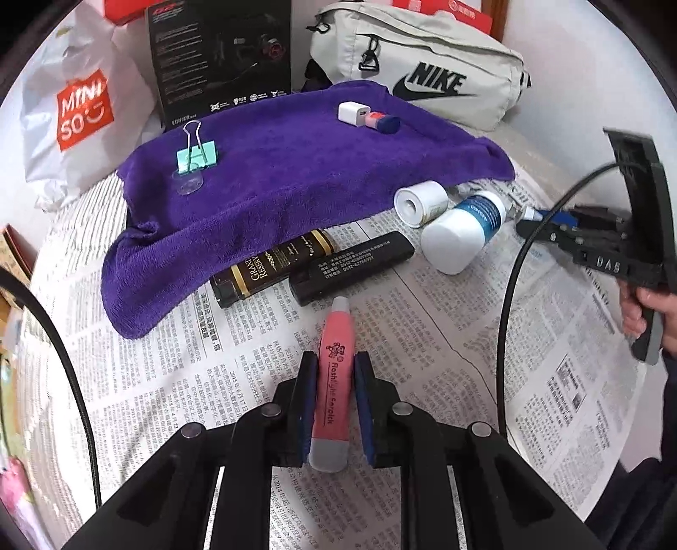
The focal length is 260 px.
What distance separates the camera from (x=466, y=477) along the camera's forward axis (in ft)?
0.175

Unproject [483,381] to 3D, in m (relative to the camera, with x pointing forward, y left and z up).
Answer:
(0.118, -0.080, -0.047)

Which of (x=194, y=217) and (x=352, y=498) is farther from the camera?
(x=194, y=217)

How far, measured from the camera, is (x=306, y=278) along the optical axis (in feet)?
0.465

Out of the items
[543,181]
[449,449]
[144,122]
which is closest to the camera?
[449,449]

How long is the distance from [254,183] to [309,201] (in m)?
0.078

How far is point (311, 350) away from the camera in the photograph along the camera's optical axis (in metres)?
0.130

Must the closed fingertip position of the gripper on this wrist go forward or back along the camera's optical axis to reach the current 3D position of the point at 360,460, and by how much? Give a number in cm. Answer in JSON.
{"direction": "back", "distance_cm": 3.2}

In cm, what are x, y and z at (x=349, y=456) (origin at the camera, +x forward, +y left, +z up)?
(9.9, -0.7, -7.2)

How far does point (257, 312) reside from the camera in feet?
0.467

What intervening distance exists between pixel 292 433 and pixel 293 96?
34.8 centimetres

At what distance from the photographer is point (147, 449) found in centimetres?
9.2

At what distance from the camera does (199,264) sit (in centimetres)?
13.7

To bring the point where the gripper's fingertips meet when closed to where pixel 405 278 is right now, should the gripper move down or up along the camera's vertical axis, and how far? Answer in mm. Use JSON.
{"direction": "up", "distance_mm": 44}

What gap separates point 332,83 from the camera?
1.164 feet

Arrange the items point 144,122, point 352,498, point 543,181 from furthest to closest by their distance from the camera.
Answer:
1. point 543,181
2. point 144,122
3. point 352,498

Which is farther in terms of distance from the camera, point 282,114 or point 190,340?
point 282,114

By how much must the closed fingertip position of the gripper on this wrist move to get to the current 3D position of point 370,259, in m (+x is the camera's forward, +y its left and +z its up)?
(0.020, -0.021, 0.055)

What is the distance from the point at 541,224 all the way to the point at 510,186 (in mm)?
97

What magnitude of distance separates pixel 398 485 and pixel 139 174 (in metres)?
0.296

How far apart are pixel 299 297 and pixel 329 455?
0.264 ft

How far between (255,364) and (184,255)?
0.237 feet

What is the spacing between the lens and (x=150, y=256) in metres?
0.115

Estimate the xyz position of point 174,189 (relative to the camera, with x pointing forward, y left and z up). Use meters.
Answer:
(0.195, 0.149, 0.097)

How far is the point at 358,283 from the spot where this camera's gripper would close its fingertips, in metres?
0.050

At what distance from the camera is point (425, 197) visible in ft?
0.535

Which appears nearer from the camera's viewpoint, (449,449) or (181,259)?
(449,449)
